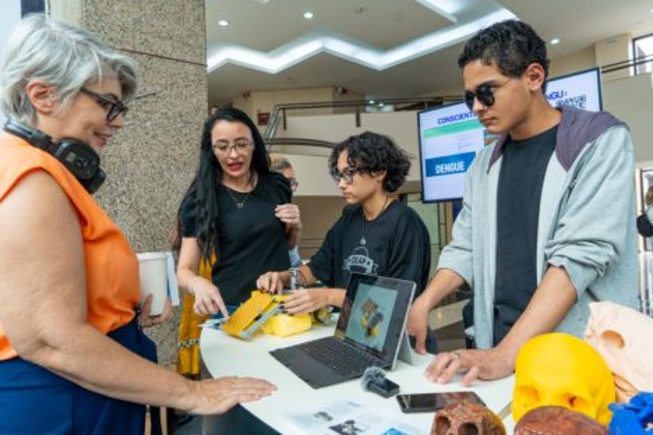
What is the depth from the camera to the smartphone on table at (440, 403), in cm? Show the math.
Edge pixels: (398, 404), (481, 399)
True span across the line of sight ~ 17.2 cm
Span in the image = sqrt((481 - 398)**2 + (404 - 399)**2) = 83 px
Focal length ~ 450 px
Depth = focal length * true span / span in the image = 450 * 17.2 / 83 = 93.3 cm
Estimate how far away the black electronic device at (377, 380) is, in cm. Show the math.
Edge pixels: (362, 375), (399, 390)
True span across the line of sight ~ 9.2 cm
Span in the image = sqrt((399 - 362)**2 + (390 - 375)**2) = 40 px
Depth = focal length * true span / span in the image = 450 * 9.2 / 40 = 103.5 cm
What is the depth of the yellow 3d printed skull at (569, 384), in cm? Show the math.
Edge pixels: (513, 386), (615, 386)
True span across the line of sight ~ 15.2 cm
Span in the image = 615 - 513 = 102 px
Depth = focal length * true span / span in the image = 450 * 15.2 / 102 = 67.1 cm
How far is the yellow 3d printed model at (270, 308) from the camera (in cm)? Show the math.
Edge pixels: (221, 326), (312, 318)
True span across the line of sight ~ 31.3 cm
Span in the image = sqrt((312 - 221)**2 + (326 - 318)**2) = 91 px
Depth = focal length * true span / span in the image = 450 * 31.3 / 91 = 154.8 cm
